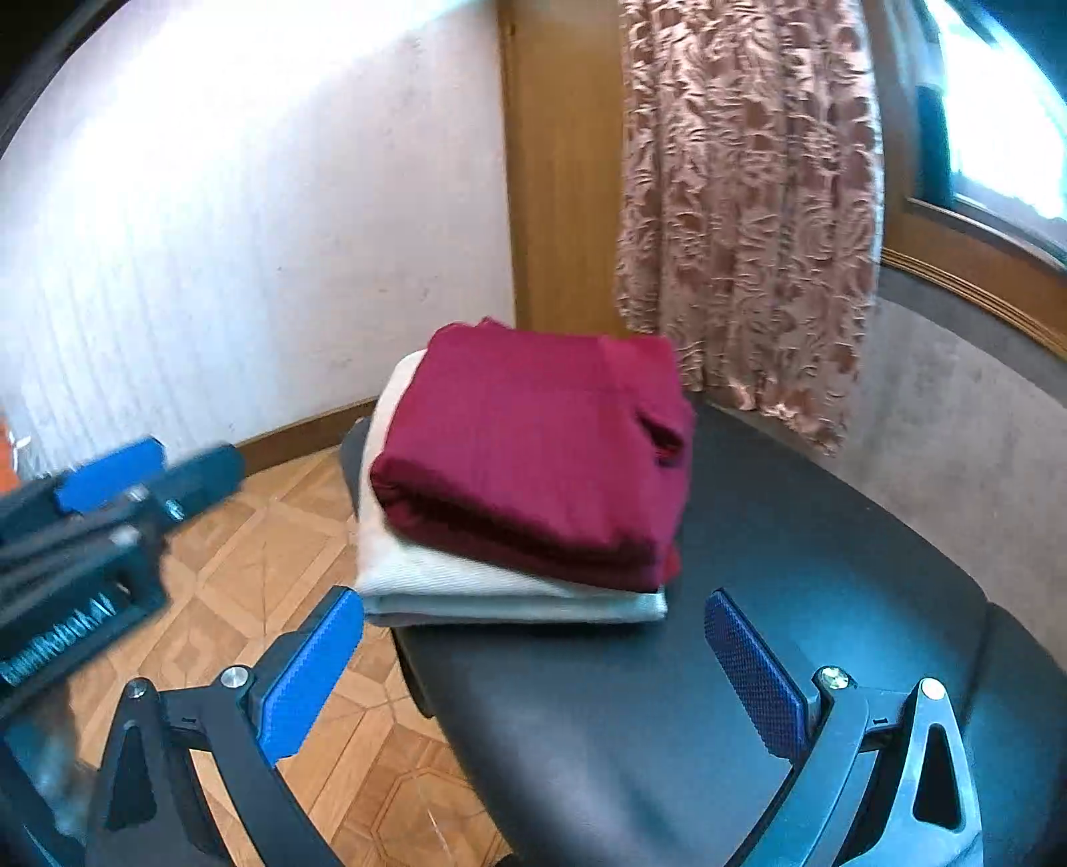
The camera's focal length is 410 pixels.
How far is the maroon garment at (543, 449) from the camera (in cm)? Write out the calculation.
Real size ≈ 21.9 cm
Opposite edges: (389, 429), (689, 469)
Size in pixels = √((689 - 389)² + (469 - 429)²) = 303 px
Distance = focal length · real size / size in pixels = 410 · 21.9 / 303 = 29.6 cm
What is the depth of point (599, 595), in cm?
26.3
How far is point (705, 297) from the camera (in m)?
0.57
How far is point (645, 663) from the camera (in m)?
0.28
